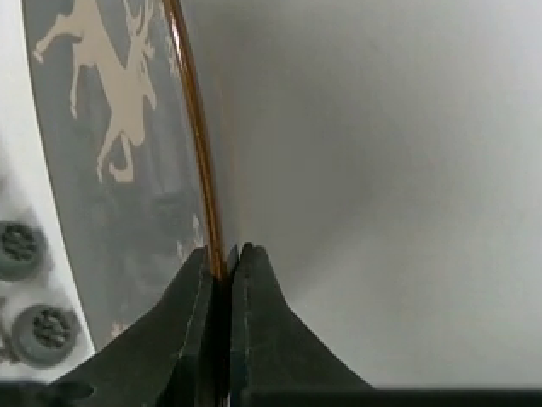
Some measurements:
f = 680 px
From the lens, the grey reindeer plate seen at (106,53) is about 17.6 cm away.
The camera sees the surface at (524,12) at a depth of 20.9 cm.
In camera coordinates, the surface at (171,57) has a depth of 13.1 cm.
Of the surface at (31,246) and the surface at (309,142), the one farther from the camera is the surface at (31,246).
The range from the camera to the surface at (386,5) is 23.7 cm.
